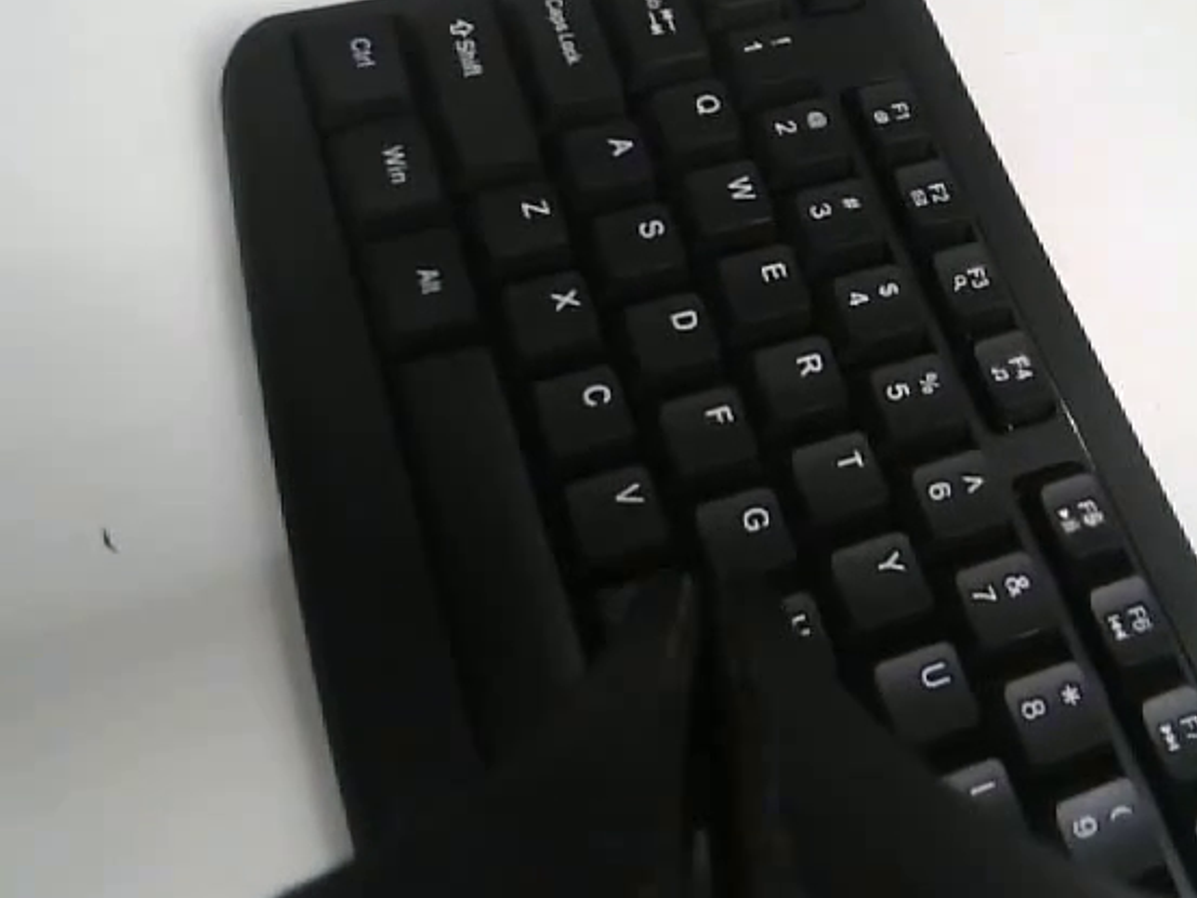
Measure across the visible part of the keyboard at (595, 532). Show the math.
Real size ≈ 14.6 cm
Endpoints: (296, 585), (1134, 437)
Size in the image = √((1134 − 296)² + (585 − 437)²) = 851 px
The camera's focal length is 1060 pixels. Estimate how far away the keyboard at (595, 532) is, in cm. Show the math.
Depth = focal length × real size ÷ size in the image = 1060 × 14.6 ÷ 851 = 18.2 cm
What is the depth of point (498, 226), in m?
0.189
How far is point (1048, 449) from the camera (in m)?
0.191
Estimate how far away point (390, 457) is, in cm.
17.6
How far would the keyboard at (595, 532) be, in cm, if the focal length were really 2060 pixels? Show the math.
Depth = focal length × real size ÷ size in the image = 2060 × 14.6 ÷ 851 = 35.3 cm
